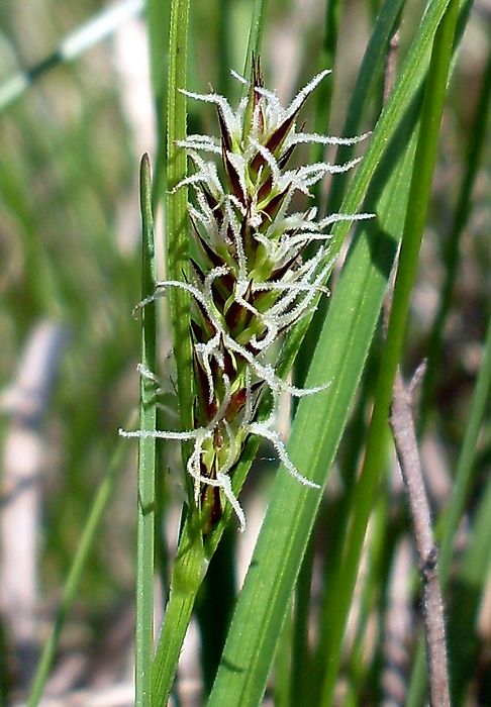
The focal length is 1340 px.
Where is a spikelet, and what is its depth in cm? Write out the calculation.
Pixel: (250, 276)
Edge pixels: (213, 522), (258, 62)
Size in pixels = √((258 − 213)² + (522 − 62)²) = 462 px
Actual size ≈ 2.3 cm
Depth = focal length × actual size ÷ size in pixels = 1340 × 2.3 ÷ 462 = 6.7 cm
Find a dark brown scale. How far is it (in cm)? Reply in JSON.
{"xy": [203, 396], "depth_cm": 6.8}
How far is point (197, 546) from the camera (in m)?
0.07
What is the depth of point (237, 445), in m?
0.07
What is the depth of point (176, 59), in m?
0.06
